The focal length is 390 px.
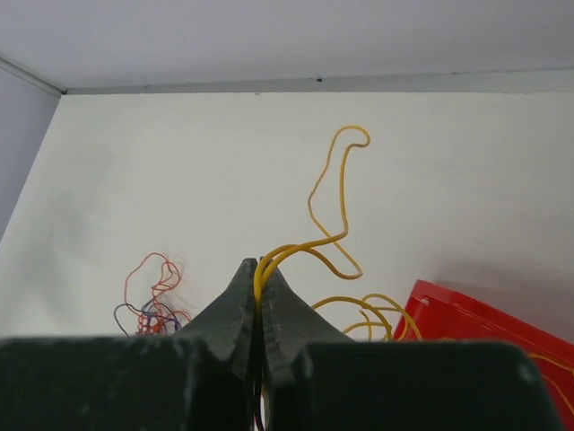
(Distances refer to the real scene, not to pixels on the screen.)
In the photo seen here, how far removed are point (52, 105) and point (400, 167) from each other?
994 mm

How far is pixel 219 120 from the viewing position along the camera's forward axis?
56.6 cm

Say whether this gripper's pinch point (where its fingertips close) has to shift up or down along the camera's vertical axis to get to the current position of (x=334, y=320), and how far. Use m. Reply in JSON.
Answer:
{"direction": "down", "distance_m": 0.081}

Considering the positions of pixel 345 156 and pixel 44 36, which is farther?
pixel 44 36

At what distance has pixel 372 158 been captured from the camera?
403 millimetres

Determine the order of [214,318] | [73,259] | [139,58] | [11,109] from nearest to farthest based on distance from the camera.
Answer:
[214,318], [139,58], [73,259], [11,109]

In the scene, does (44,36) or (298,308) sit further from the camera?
(44,36)

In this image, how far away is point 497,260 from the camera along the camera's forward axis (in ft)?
1.025

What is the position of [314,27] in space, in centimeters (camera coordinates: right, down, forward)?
(2.7, -18.7, 38.9)

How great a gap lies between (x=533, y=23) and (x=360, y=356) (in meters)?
0.352

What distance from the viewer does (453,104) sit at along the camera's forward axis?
37.3cm

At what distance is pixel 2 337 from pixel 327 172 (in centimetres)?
78.1

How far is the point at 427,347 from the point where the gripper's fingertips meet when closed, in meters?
0.118

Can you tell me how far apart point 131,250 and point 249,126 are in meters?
0.270

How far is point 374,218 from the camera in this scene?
0.382m

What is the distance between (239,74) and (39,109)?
727mm

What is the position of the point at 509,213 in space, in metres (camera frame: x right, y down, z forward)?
(0.177, -0.002, 0.318)

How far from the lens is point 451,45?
1.144 feet

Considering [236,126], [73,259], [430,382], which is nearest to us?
[430,382]

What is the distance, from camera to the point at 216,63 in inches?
21.36

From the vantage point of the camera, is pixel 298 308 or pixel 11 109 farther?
pixel 11 109

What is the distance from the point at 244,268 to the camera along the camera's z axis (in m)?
0.125

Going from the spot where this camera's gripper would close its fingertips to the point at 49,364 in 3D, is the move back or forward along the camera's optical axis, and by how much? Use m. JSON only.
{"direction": "back", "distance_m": 0.118}

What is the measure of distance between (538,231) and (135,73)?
26.15 inches

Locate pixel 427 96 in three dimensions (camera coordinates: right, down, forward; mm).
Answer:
(138, -117, 391)

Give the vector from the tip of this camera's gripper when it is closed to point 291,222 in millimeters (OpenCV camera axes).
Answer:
(15, -11, 287)

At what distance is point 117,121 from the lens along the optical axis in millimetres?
757
